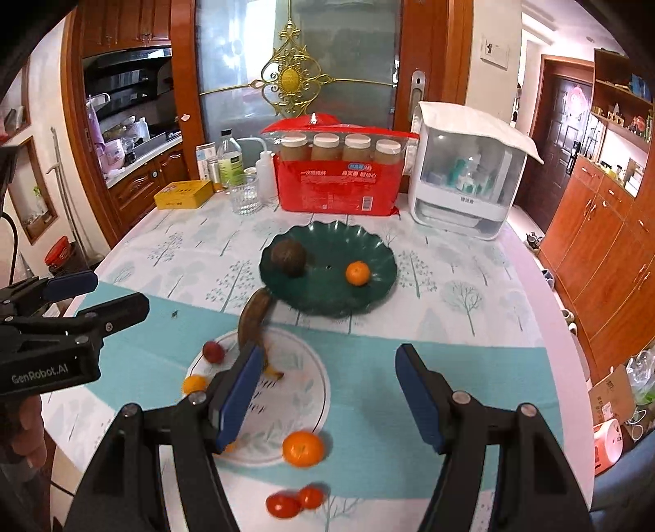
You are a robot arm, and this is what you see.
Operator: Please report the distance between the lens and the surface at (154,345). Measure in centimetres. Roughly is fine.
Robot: 33 centimetres.
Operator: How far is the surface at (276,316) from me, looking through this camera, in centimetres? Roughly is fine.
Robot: 38 centimetres.
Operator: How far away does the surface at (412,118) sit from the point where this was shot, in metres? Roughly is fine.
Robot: 0.56 metres.
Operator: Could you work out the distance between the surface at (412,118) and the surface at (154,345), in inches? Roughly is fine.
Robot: 31 inches.
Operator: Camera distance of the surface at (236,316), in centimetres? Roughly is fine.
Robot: 38 centimetres.
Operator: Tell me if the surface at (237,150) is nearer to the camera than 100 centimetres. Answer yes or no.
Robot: Yes.
